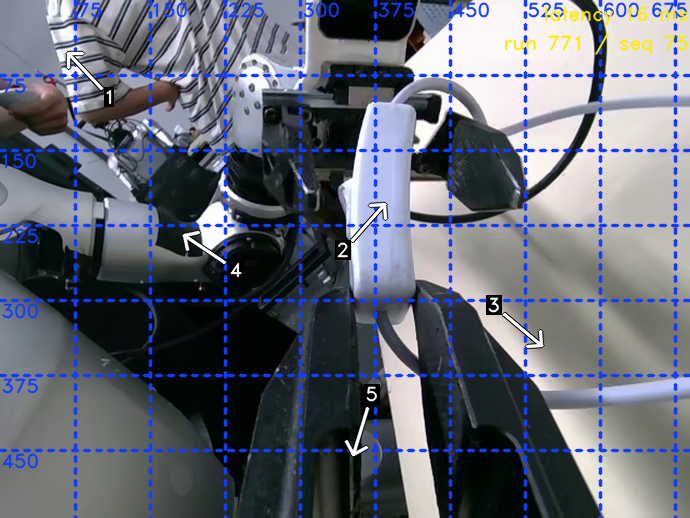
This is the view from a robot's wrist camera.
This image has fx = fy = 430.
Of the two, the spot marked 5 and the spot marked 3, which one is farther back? The spot marked 3
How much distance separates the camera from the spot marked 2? About 9.5 cm
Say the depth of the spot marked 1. About 99.6 cm
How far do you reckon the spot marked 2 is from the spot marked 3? About 18.6 cm
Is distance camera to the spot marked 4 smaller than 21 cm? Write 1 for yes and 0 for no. 0
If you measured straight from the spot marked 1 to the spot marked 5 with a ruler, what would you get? About 124.7 cm
